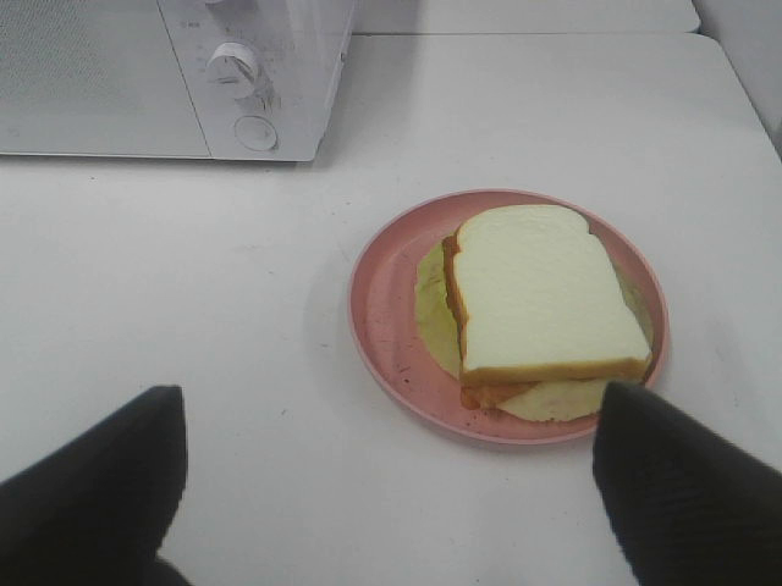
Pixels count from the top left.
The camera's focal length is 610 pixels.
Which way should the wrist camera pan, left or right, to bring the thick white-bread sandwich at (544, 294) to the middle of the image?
right
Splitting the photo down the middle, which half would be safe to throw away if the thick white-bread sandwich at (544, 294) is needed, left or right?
left
